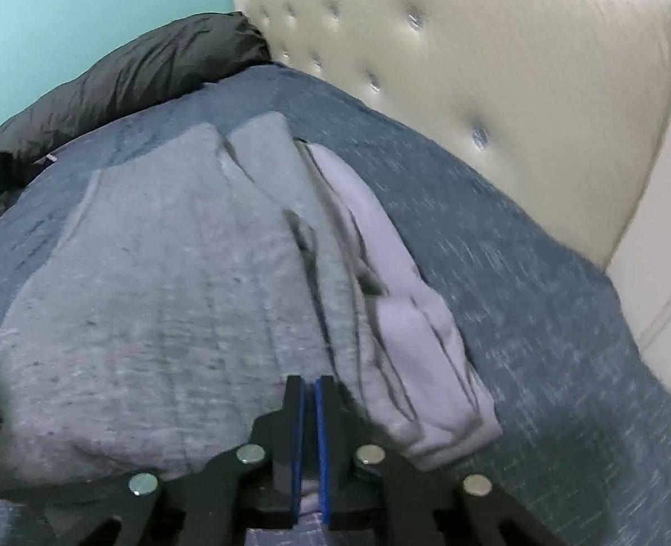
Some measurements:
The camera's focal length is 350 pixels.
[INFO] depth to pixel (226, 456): 0.07m
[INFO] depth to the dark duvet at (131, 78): 0.65m
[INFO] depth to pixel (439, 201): 0.27m
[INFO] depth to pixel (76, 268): 0.17m
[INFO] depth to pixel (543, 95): 0.20m
